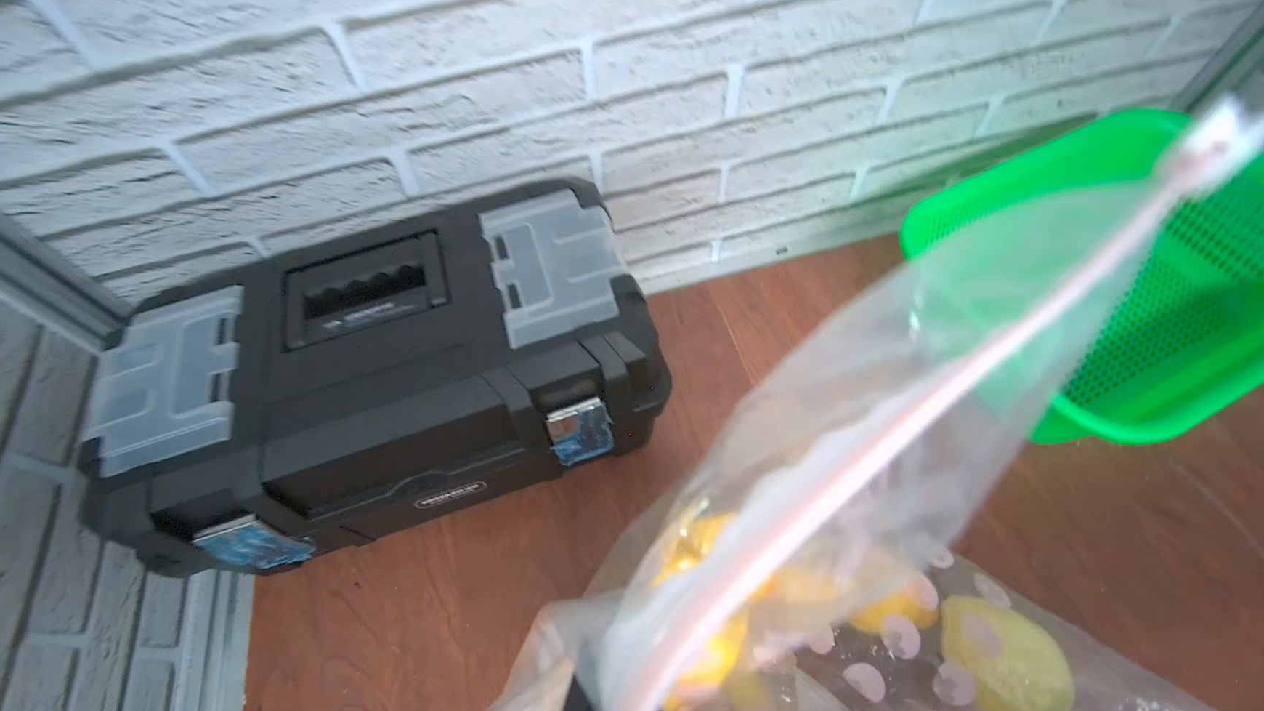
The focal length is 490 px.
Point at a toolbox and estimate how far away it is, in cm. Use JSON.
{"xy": [393, 373], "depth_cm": 35.9}
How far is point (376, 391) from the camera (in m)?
0.352
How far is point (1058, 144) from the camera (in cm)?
52.3
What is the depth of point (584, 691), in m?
0.075
